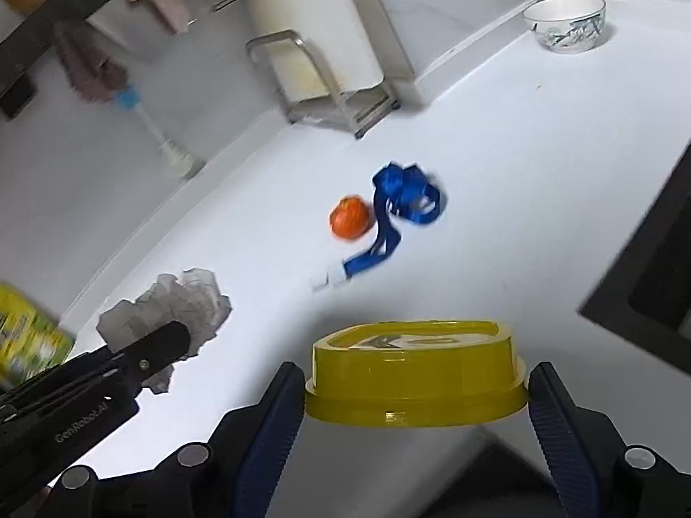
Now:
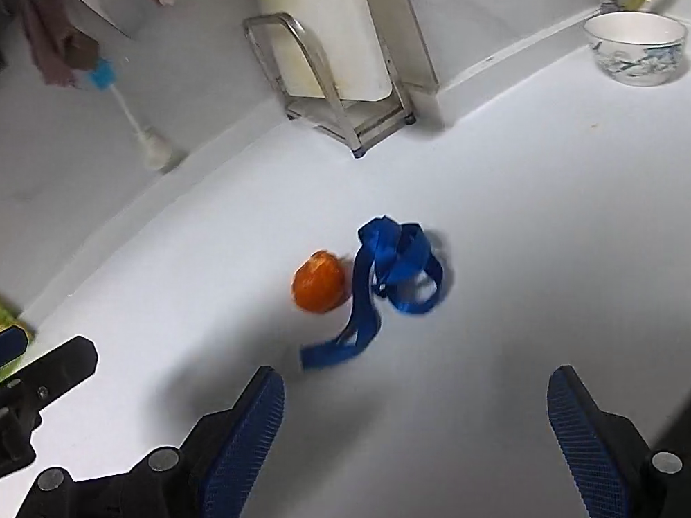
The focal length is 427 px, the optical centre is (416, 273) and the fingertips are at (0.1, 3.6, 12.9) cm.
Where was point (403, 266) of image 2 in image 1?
[410, 190]
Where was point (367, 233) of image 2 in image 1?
[379, 178]
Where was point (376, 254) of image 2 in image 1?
[388, 189]
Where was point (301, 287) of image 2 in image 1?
[336, 221]
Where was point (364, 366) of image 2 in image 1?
[395, 266]
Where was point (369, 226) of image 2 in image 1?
[380, 173]
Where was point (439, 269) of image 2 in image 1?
[436, 192]
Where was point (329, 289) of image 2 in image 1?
[359, 219]
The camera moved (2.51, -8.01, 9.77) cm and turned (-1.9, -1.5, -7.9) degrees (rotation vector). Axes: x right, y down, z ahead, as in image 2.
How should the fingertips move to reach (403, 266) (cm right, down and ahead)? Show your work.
In image 1: (410, 190)
Lens distortion: small
With the camera's turn undone = (410, 190) rotated by (1.9, 1.5, 7.9) degrees = (434, 176)
Disparity in y = 176 - 266 = -90 px
Pixels from centre = 176 - 273 = -97 px
Depth = (focal length · move down - pixels from centre · move ahead) / disparity = (427 · (-8.01) - (-97) · 9.77) / (-90) = (-3420.27 - (-947.69)) / (-90) = -2472.58 / (-90) = 27.5 cm
Right of the camera = (x - centre x) · depth / focal length = (403 - 416) · 27.5 / 427 = -0.8 cm
Down from the camera = (y - centre y) · depth / focal length = (266 - 273) · 27.5 / 427 = -0.5 cm
From the fingertips = (right, down, depth) - fingertips = (-0.8, -0.5, 27.5) - (0.1, 3.6, 12.9) = (-0.9, -4.1, 14.6) cm
Between the fingers? no
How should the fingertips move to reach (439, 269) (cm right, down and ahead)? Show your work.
In image 1: (436, 192)
Lens distortion: small
With the camera's turn undone = (436, 192) rotated by (1.9, 1.5, 7.9) degrees = (459, 181)
Disparity in y = 181 - 269 = -88 px
Pixels from centre = 181 - 273 = -92 px
Depth = (focal length · move down - pixels from centre · move ahead) / disparity = (427 · (-8.01) - (-92) · 9.77) / (-88) = (-3420.27 - (-898.84)) / (-88) = -2521.43 / (-88) = 28.7 cm
Right of the camera = (x - centre x) · depth / focal length = (439 - 416) · 28.7 / 427 = 1.5 cm
Down from the camera = (y - centre y) · depth / focal length = (269 - 273) · 28.7 / 427 = -0.3 cm
From the fingertips = (right, down, depth) - fingertips = (1.5, -0.3, 28.7) - (0.1, 3.6, 12.9) = (1.4, -3.9, 15.8) cm
Between the fingers? no
